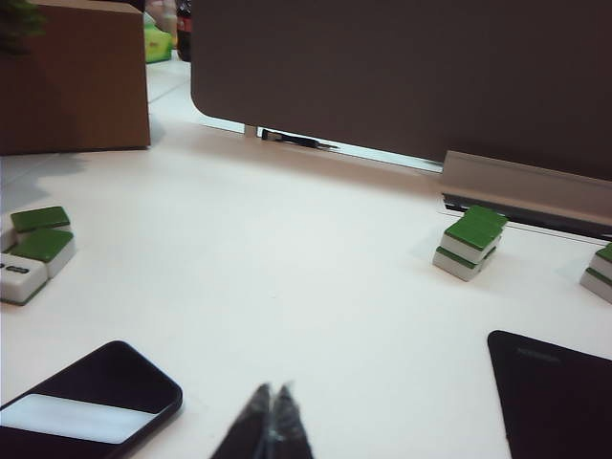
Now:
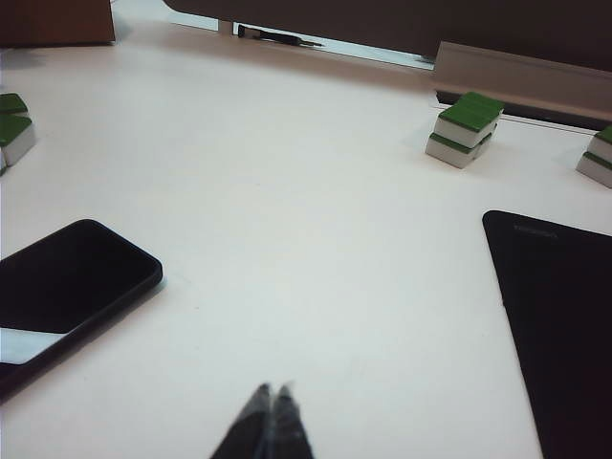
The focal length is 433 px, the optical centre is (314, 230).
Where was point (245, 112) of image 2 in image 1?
[265, 219]
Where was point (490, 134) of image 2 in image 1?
[494, 247]
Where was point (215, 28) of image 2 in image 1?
[241, 130]
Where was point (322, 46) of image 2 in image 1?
[338, 148]
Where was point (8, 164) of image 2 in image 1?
[49, 277]
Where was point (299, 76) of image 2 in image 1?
[316, 181]
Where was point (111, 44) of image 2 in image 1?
[147, 148]
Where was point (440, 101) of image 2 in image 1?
[447, 207]
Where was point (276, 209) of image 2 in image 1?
[290, 326]
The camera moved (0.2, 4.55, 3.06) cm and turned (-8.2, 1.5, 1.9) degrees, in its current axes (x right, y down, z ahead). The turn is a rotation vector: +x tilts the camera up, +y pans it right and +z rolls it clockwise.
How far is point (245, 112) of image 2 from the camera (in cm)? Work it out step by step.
Same point in image 1: (265, 219)
Lens distortion: small
Corrected for the turn = (265, 219) rotated by (8.2, -1.5, -1.9) degrees = (251, 158)
Parallax in y = 158 - 112 = 46 px
Pixels from centre = 158 - 230 = -72 px
Depth = (focal length * move down - pixels from centre * move ahead) / parallax = (433 * 4.55 - (-72) * 3.06) / 46 = (1970.15 - (-220.32)) / 46 = 2190.47 / 46 = 47.6 cm
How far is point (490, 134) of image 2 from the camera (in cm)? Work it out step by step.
Same point in image 1: (494, 247)
Lens distortion: small
Corrected for the turn = (494, 247) rotated by (8.2, -1.5, -1.9) degrees = (481, 179)
Parallax in y = 179 - 134 = 45 px
Pixels from centre = 179 - 230 = -51 px
Depth = (focal length * move down - pixels from centre * move ahead) / parallax = (433 * 4.55 - (-51) * 3.06) / 45 = (1970.15 - (-156.06)) / 45 = 2126.21 / 45 = 47.2 cm
